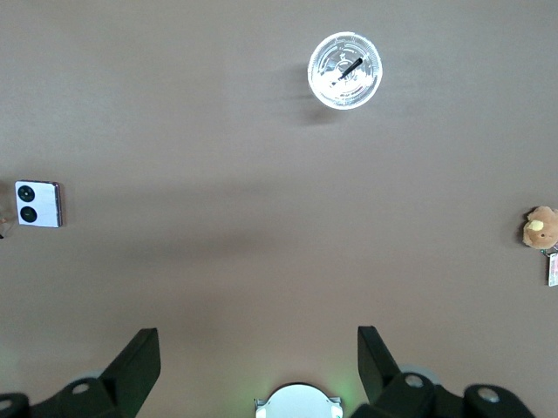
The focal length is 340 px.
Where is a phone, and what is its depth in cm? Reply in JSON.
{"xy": [38, 204], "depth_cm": 62.3}
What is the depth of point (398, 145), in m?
0.598
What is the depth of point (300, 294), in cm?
67.1
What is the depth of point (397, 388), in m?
0.101
